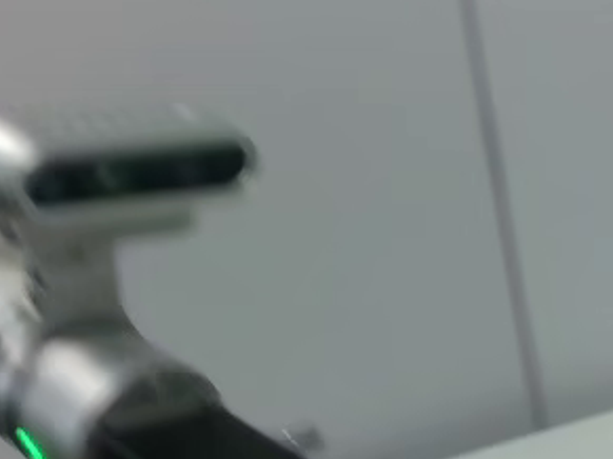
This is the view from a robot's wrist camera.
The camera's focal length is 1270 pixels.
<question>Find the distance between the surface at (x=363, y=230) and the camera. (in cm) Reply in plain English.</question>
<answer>From where the picture was taken, the surface at (x=363, y=230) is about 81.3 centimeters away.</answer>
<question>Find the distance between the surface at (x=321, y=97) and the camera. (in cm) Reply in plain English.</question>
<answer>From where the picture was taken, the surface at (x=321, y=97) is about 79.3 centimeters away.</answer>
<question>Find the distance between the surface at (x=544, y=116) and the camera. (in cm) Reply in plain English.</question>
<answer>From where the picture was taken, the surface at (x=544, y=116) is about 81.5 centimeters away.</answer>
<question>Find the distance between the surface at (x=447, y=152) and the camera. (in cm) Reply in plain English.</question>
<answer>From where the picture was taken, the surface at (x=447, y=152) is about 81.1 centimeters away.</answer>
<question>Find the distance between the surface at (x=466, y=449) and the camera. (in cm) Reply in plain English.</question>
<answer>From where the picture was taken, the surface at (x=466, y=449) is about 85.2 centimeters away.</answer>
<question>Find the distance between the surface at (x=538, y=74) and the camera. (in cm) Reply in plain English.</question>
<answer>From where the picture was taken, the surface at (x=538, y=74) is about 80.9 centimeters away.</answer>
